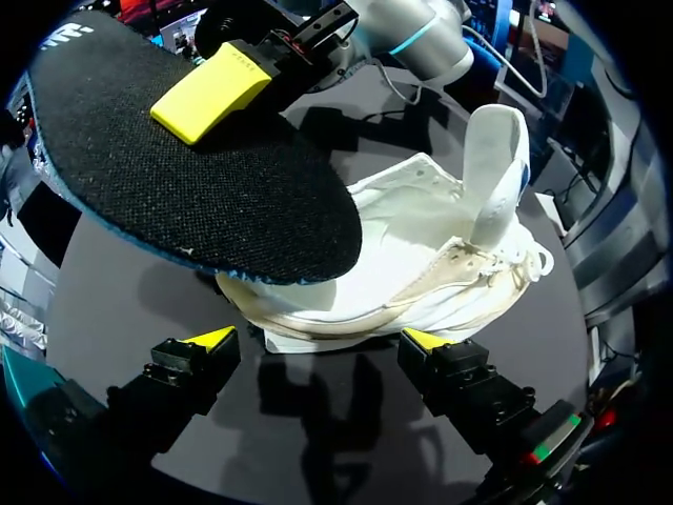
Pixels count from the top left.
Q1. I want to know how far pixel (x=337, y=396) is from the camera. (Unit: centimeters)
A1. 15.1

Q2. Find the distance between pixel (x=325, y=392) and the camera. (Unit: centimeters)
A2. 15.3

Q3. Check whether the distance from the camera to pixel (x=285, y=133) exceeds 5.4cm.
A3. Yes.

Q4. Depth reading at pixel (x=247, y=207)? (Unit: centimeters)
A4. 6.5

